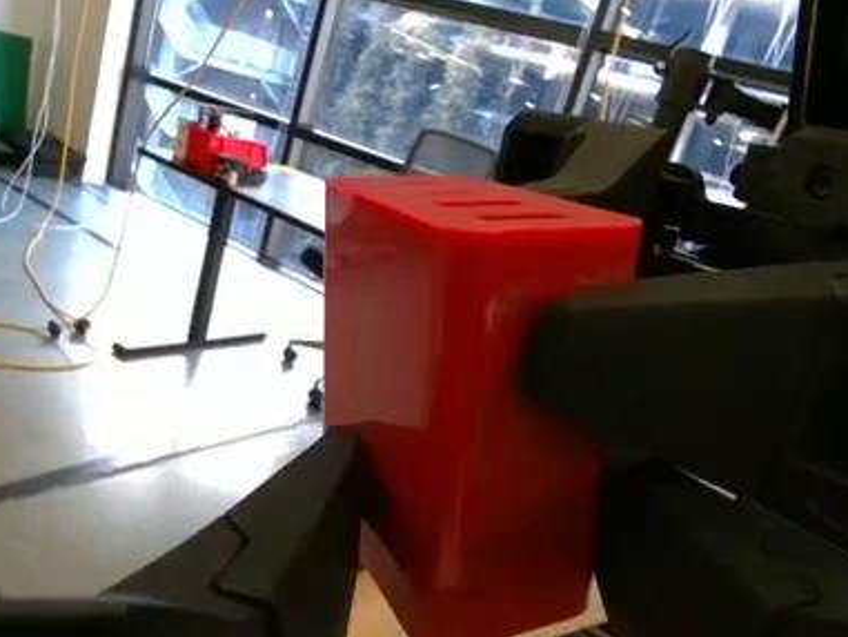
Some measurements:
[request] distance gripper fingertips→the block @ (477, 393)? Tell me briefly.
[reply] approx 3.1 centimeters
